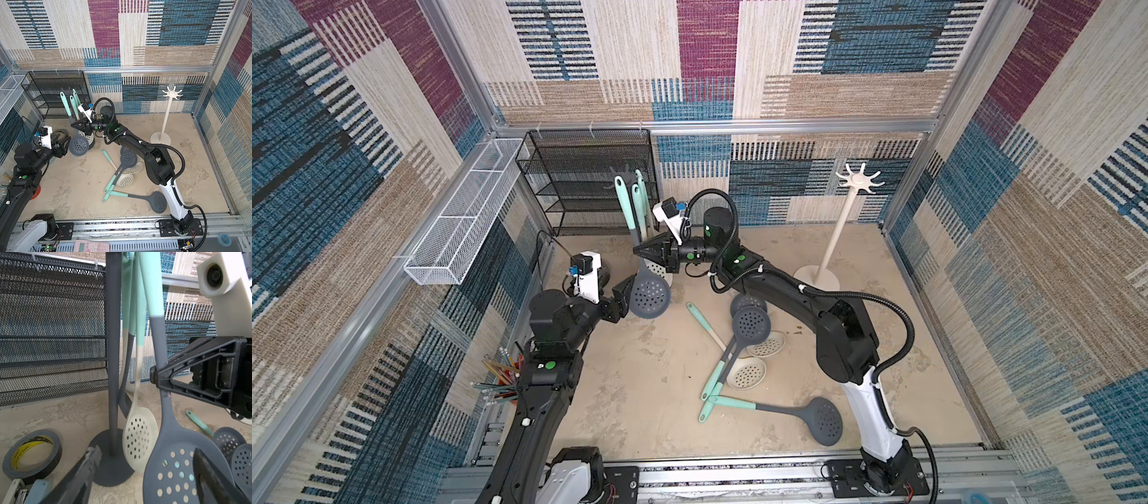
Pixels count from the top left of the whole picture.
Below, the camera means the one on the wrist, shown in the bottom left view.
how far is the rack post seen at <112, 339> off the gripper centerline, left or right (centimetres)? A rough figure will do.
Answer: 5cm to the left
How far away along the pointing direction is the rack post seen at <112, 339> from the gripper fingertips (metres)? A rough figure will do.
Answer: 0.14m
